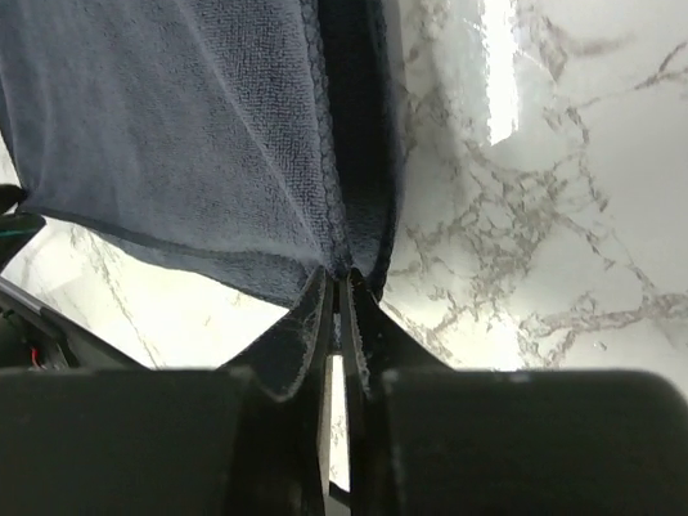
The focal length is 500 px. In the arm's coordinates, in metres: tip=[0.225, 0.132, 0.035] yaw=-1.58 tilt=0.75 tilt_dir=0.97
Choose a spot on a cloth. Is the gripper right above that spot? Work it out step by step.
Cloth: at (147, 39)
Spot straight below the gripper: (368, 255)
Gap right in the image ≈ -0.107 m
Gap up in the image ≈ 0.056 m
Image right, in the arm's axes = (cos(yaw), sin(yaw)) = (cos(-1.58), sin(-1.58)) = (-0.009, -1.000)
Image up, in the arm's axes = (-sin(yaw), cos(yaw)) = (1.000, -0.009)
Move = gap right × image right + gap up × image up = -0.107 × (-0.009, -1.000) + 0.056 × (1.000, -0.009) = (0.057, 0.106) m
Target = tip + move = (0.225, 0.132) + (0.057, 0.106) = (0.282, 0.238) m
Length of the move = √(0.057² + 0.106²) = 0.120 m
Lined up (within 0.02 m)? 0.120 ≥ 0.02, so no
